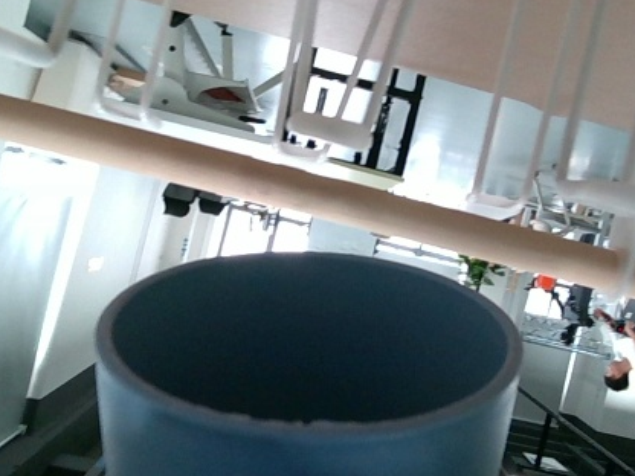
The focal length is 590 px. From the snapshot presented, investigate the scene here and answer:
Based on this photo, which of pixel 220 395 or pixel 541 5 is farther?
pixel 541 5

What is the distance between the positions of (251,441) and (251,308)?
68 mm

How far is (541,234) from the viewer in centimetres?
18.1

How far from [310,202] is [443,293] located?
57 millimetres

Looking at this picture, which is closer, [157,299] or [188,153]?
[157,299]

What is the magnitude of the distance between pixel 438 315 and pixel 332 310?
1.16 inches

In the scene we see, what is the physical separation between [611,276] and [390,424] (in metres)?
0.123

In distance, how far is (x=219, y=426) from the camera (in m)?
0.084

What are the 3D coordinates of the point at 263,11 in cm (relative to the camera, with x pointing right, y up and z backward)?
(-4.7, 19.9, -51.7)

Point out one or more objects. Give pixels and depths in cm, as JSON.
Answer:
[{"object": "rack", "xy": [316, 128], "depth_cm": 14.5}, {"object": "cup", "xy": [310, 434], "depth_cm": 8.3}]

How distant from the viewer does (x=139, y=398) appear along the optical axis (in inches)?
3.50

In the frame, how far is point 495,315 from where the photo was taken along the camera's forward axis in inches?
4.69

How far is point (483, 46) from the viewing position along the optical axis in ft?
1.498

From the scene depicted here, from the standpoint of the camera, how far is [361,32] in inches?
19.88

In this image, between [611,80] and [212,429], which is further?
[611,80]

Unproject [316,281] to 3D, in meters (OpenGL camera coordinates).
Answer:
(0.000, -0.011, -0.152)

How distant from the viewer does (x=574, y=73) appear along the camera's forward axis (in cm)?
44.0

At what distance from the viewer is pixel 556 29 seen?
387 millimetres
